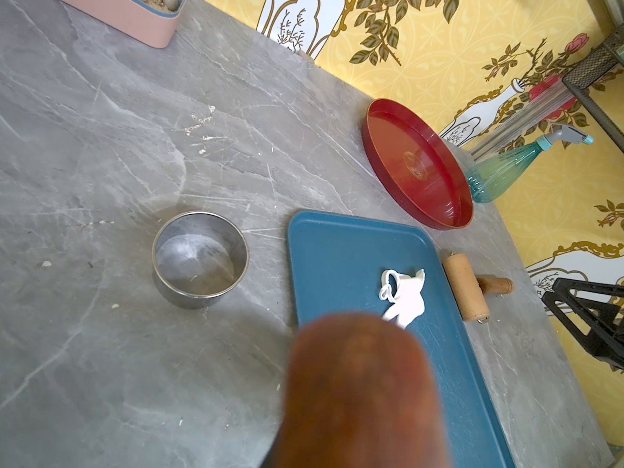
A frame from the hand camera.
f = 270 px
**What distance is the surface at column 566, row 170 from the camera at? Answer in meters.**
That's 0.643 meters.

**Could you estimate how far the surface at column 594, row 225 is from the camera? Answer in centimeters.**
The depth is 58.6 centimeters.

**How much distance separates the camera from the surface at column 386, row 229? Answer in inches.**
The camera is 16.1 inches from the surface at column 386, row 229.

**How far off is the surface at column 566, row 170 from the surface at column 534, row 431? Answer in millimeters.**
The distance is about 597 millimeters.

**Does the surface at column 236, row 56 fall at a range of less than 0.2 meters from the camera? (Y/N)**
N

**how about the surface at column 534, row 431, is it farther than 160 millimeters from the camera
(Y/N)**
Y

